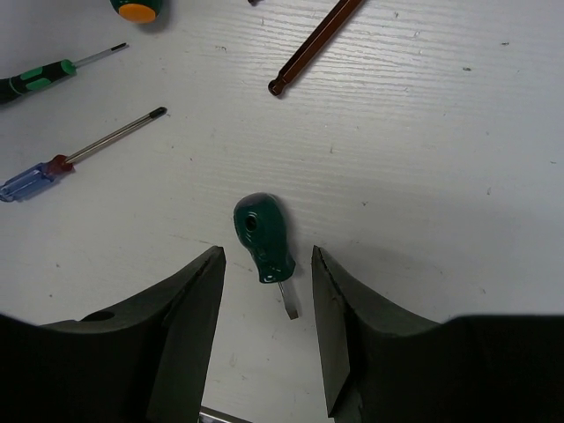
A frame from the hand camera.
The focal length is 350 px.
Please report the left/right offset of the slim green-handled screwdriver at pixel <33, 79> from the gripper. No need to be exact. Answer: left: 7 inches
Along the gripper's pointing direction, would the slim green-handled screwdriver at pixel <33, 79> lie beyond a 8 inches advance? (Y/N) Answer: N
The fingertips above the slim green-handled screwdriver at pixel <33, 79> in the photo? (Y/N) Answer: N
